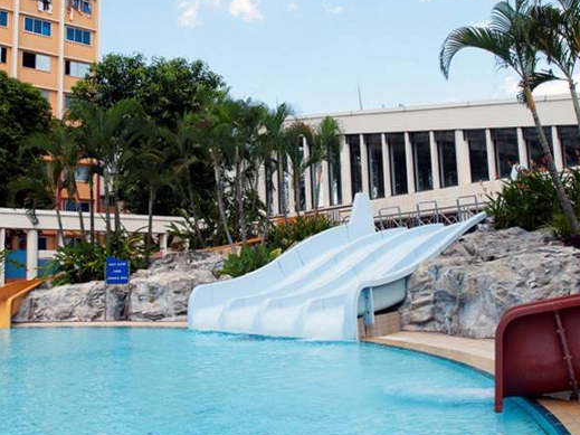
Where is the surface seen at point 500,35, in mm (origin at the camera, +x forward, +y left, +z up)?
(12255, -4111, 3569)

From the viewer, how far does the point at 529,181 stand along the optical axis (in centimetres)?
1423

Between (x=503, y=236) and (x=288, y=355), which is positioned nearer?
(x=288, y=355)

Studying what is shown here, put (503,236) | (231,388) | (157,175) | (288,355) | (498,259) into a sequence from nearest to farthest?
(231,388) → (288,355) → (498,259) → (503,236) → (157,175)

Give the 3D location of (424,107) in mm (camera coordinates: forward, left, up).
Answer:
(31245, -6694, 5479)

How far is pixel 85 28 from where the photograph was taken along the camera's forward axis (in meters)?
42.6

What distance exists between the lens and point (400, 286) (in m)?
12.2

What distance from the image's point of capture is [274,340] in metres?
11.8

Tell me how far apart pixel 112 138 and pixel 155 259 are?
14.0 ft

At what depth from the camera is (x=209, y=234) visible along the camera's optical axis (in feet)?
77.5

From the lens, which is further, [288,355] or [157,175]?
[157,175]

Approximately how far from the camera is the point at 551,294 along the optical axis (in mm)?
10163

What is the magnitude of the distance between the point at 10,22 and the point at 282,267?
106 feet

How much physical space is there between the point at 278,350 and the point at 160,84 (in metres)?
22.4

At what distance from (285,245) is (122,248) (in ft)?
17.0

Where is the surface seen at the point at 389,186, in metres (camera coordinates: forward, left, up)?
(35.54, -5.63, 1.78)

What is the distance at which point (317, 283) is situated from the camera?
1415 centimetres

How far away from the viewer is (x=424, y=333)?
11.2 meters

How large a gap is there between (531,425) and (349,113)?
29559 mm

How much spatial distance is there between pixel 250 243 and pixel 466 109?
14.7 m

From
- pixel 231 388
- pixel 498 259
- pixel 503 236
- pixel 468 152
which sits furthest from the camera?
pixel 468 152

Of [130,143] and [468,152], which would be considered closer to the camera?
[130,143]

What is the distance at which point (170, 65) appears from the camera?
3108 cm
